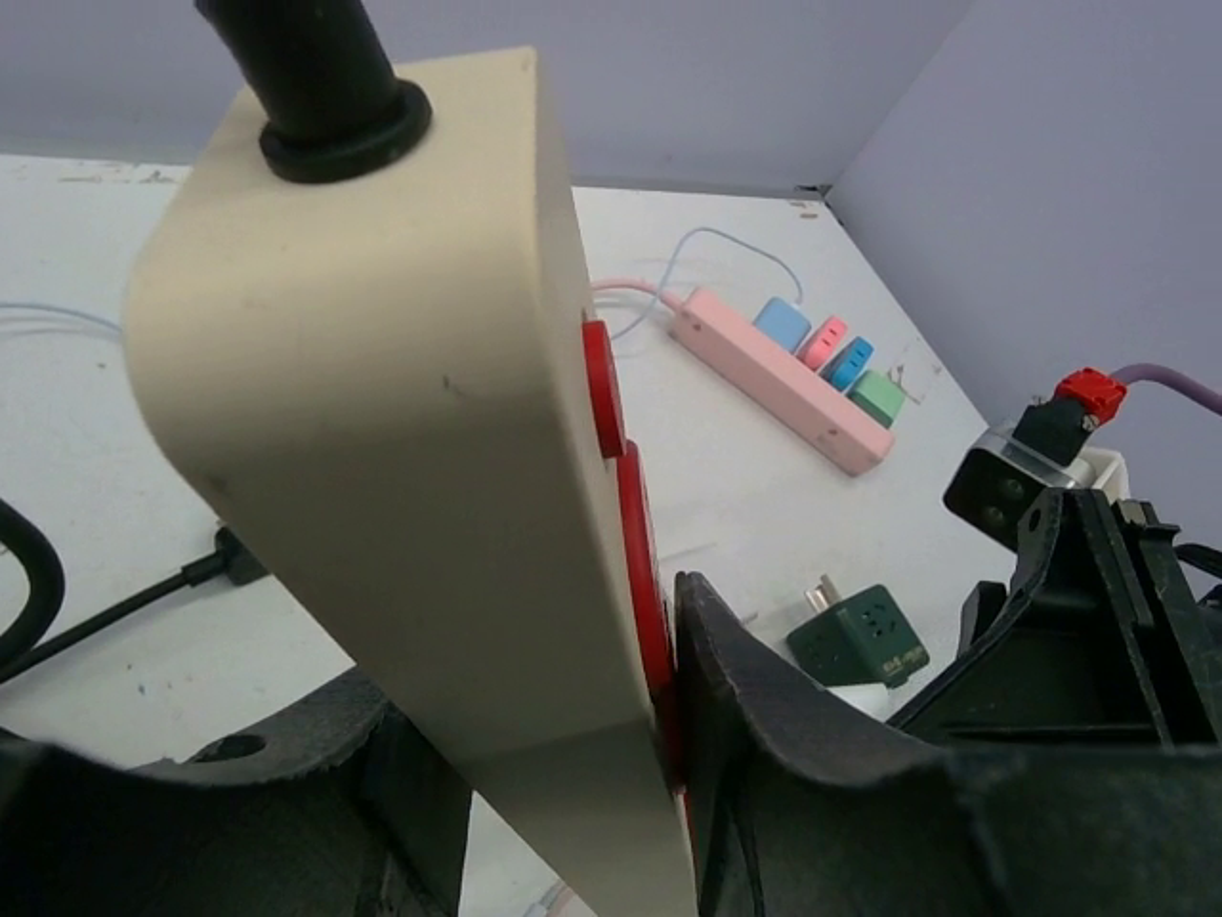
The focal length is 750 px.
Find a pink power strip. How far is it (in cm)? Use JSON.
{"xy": [707, 325], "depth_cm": 58.3}
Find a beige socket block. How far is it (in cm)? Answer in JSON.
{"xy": [358, 363], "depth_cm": 4.9}
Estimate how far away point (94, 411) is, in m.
0.382
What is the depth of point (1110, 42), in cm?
67.3
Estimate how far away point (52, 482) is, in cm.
35.5
